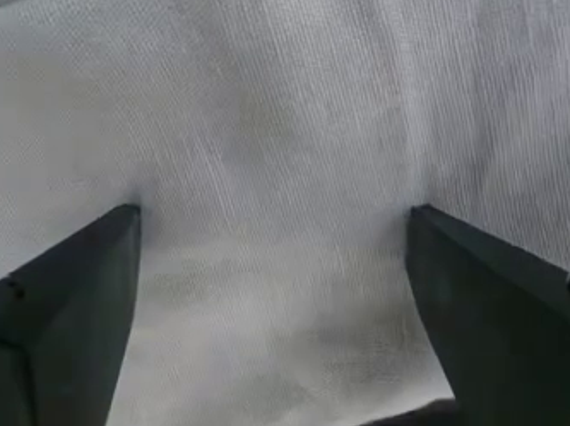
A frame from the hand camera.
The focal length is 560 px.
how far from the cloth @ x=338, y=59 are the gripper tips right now about 3.7 cm
